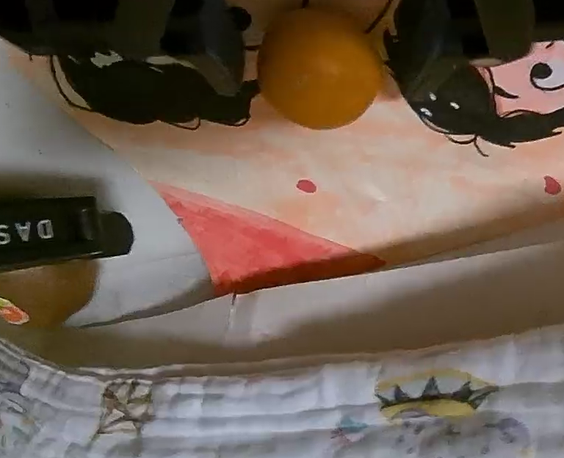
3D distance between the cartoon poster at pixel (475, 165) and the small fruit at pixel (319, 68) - 8.1 cm.
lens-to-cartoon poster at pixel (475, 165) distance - 18.9 cm.
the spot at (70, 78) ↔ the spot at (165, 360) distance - 12.0 cm.
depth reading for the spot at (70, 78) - 17.4 cm.
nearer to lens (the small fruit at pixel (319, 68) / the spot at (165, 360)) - The small fruit at pixel (319, 68).
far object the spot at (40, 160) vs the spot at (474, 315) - The spot at (40, 160).
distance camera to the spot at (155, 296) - 26.3 cm.
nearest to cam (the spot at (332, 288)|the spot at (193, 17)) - The spot at (193, 17).
